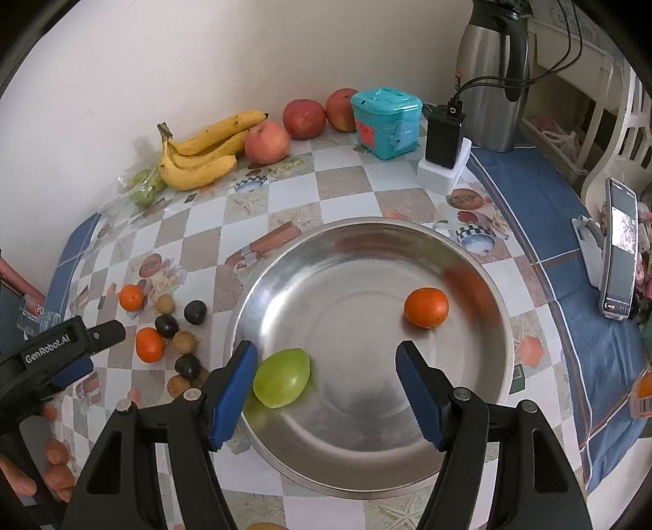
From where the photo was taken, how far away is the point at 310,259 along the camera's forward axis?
238 mm

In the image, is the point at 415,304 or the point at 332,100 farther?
the point at 332,100

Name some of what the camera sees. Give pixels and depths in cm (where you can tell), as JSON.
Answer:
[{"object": "steel bowl", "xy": [367, 440], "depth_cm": 16.8}, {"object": "metal flask", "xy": [491, 82]}, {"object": "stand", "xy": [589, 261]}]

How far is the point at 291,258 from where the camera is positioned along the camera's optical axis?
23.1 cm

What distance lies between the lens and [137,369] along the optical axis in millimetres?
232

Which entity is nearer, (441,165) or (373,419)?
(373,419)

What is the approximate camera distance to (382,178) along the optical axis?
11.73 inches

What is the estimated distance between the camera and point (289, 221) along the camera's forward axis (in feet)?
0.944

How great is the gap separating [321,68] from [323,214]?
1.026 feet

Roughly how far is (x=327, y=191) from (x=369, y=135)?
0.104 meters

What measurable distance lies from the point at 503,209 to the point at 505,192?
1.51 inches

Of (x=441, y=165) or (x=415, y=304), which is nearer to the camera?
(x=415, y=304)

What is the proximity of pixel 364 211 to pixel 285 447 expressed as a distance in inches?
9.75

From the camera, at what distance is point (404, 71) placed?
13.24 inches

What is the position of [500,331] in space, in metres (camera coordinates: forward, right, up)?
(0.160, 0.140, -0.040)

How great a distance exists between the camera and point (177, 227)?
32.9 centimetres

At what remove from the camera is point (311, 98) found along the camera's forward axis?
0.384m

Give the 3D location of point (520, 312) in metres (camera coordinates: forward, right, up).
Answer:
(0.187, 0.190, -0.031)
